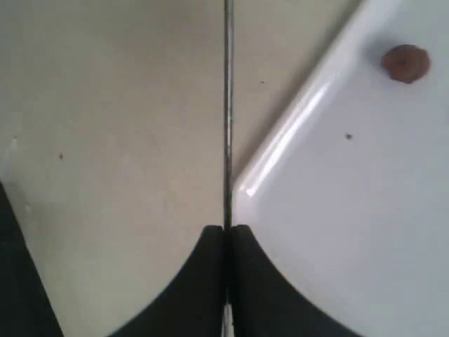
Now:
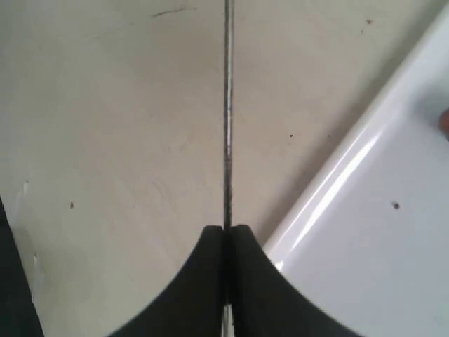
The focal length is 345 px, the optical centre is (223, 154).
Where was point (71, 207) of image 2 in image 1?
[61, 158]
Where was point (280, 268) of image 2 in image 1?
[251, 195]
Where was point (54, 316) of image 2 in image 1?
[47, 258]
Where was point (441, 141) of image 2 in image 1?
[385, 80]
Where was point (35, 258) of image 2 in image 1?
[27, 207]
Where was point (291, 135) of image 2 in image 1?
[263, 82]
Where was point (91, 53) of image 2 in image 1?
[75, 11]
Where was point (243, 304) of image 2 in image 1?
on the gripper
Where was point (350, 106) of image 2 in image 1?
[313, 53]
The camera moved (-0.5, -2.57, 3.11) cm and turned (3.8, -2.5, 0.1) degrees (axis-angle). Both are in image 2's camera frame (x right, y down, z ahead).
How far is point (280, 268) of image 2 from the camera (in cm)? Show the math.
Same point in image 1: (251, 195)
Lens distortion: small
Corrected for the turn = (251, 195) rotated by (-3.8, 2.5, -0.1) degrees = (267, 219)
Parallax in y = 219 - 268 = -49 px
Pixels from centre = 219 - 154 = 65 px
Depth = (focal length * move down - pixels from centre * move ahead) / parallax = (345 * (-2.57) - 65 * 3.11) / (-49) = (-886.65 - 202.15) / (-49) = -1088.8 / (-49) = 22.2 cm
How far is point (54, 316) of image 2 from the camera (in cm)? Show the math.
Same point in image 1: (47, 258)
Lens distortion: small
Corrected for the turn = (47, 258) rotated by (-3.8, 2.5, -0.1) degrees = (62, 281)
Parallax in y = 281 - 316 = -35 px
Pixels from centre = 281 - 154 = 127 px
Depth = (focal length * move down - pixels from centre * move ahead) / parallax = (345 * (-2.57) - 127 * 3.11) / (-35) = (-886.65 - 394.97) / (-35) = -1281.62 / (-35) = 36.6 cm
